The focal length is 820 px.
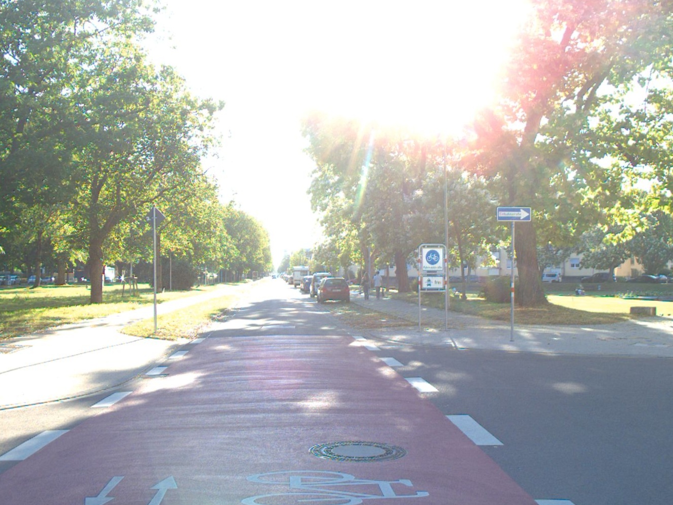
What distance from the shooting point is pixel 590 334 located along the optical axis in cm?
1953

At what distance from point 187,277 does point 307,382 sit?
208 ft

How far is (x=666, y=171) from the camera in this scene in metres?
31.3

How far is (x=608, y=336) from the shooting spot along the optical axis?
1895 cm

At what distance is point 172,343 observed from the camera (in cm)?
1908

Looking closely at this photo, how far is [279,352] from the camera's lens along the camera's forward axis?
1647cm

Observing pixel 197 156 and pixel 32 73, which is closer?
pixel 32 73

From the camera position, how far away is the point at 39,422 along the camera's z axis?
8.69m

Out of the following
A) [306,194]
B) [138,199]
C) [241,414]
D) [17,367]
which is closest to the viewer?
[241,414]

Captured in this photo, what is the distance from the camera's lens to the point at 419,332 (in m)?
21.0

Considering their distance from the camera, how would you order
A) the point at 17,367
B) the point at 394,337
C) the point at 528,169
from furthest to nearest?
the point at 528,169 > the point at 394,337 > the point at 17,367

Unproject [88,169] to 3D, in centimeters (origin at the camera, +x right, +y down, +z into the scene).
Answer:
(-1006, -322, 3290)

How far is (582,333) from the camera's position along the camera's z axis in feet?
65.3

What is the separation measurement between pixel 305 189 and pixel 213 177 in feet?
128

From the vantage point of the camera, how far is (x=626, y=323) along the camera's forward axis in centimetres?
2194

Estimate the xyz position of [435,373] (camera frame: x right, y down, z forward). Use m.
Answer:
(1.48, 1.72, 12.22)

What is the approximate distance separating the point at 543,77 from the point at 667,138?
974 centimetres

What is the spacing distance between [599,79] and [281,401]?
2142 cm

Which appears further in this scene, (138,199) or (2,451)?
(138,199)

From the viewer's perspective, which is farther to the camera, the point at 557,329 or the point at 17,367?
the point at 557,329

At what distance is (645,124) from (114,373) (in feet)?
69.3

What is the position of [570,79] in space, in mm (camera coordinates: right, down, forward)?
(8061, -5687, 28417)

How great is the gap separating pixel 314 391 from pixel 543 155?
60.9 ft
